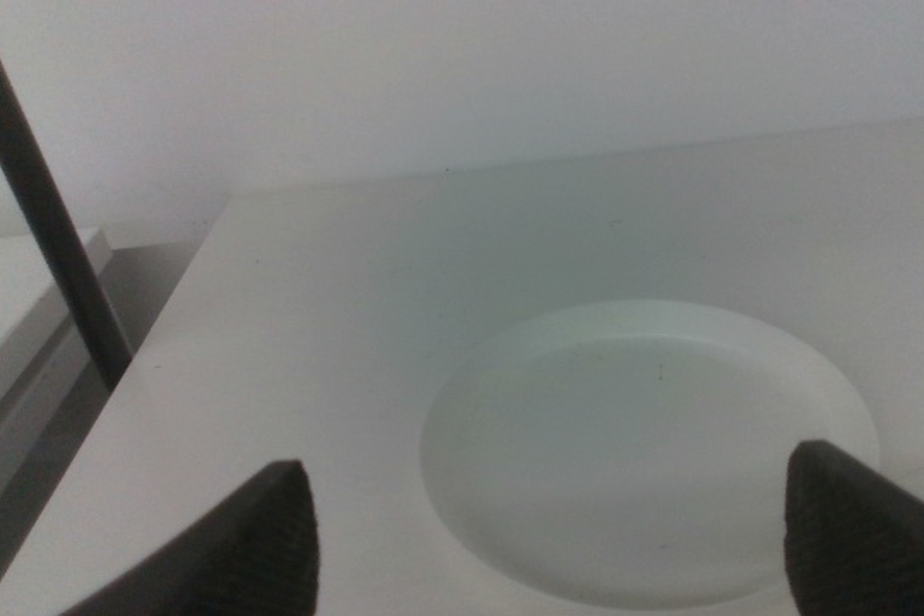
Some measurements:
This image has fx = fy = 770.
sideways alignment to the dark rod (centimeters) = left: 24.5
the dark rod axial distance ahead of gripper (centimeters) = 26.8
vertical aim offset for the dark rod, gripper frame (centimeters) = up: 0.6
